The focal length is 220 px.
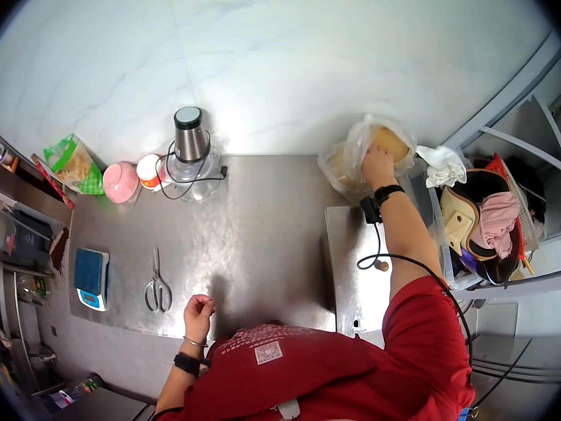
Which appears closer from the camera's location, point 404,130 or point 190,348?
point 190,348

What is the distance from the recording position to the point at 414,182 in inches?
23.42

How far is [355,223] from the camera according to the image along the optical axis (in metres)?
0.57

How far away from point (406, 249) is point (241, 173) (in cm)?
53.4

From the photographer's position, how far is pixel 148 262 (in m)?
0.57

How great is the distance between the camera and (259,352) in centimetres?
25.5

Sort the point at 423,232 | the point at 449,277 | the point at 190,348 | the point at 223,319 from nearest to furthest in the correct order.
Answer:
the point at 423,232
the point at 190,348
the point at 449,277
the point at 223,319

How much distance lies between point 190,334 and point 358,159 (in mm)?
578

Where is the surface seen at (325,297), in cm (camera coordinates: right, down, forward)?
(13.9, 26.7, 61.7)

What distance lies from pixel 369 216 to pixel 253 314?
42.6 centimetres

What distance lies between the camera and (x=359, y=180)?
571 millimetres

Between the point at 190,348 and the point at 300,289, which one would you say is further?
the point at 300,289

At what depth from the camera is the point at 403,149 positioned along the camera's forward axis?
1.663 ft

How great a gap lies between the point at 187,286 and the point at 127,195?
39.0 centimetres

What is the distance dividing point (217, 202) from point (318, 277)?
0.40 meters

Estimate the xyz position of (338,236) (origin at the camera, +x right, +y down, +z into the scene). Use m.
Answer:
(0.143, 0.063, 0.519)

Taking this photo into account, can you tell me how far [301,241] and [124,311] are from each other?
25.20 inches

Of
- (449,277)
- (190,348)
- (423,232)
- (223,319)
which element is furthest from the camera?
(223,319)

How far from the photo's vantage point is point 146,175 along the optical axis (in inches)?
23.62

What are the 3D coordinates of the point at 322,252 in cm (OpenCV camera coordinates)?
(13.1, 13.1, 65.7)

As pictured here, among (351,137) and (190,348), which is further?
(351,137)

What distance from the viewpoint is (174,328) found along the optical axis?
1.744ft

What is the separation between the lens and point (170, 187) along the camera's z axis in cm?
63.9
